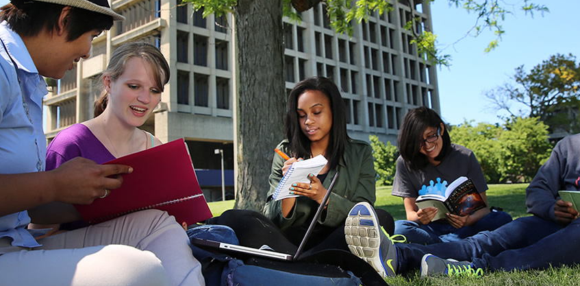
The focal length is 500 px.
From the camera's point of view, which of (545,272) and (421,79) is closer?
(545,272)

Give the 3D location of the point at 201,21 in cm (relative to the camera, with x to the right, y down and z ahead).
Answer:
(-507, -698, 2858)

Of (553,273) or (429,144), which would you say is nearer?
(553,273)

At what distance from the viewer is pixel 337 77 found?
3560 cm

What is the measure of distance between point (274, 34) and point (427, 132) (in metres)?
2.49

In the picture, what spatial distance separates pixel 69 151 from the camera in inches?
96.1

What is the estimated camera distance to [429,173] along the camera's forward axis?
3.92 m

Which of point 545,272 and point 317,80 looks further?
point 317,80

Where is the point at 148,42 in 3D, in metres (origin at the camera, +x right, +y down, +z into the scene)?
(-0.81, -0.58, 2.86)

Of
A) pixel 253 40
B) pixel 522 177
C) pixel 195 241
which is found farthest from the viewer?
pixel 522 177

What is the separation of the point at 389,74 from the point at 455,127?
633 inches

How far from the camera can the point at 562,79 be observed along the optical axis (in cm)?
2641

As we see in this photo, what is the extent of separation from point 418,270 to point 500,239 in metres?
0.64

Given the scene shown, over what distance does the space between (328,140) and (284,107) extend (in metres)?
2.18

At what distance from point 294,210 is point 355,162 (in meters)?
0.57

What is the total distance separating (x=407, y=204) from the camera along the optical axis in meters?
3.98

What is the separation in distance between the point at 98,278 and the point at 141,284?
11cm

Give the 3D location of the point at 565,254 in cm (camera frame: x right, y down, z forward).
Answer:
(147, 59, 260)

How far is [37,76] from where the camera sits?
1.62 meters

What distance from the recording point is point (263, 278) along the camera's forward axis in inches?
78.8

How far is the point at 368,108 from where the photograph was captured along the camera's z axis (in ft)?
124

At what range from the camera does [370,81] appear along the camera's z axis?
125 ft

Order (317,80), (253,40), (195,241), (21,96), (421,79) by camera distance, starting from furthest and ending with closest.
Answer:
1. (421,79)
2. (253,40)
3. (317,80)
4. (195,241)
5. (21,96)
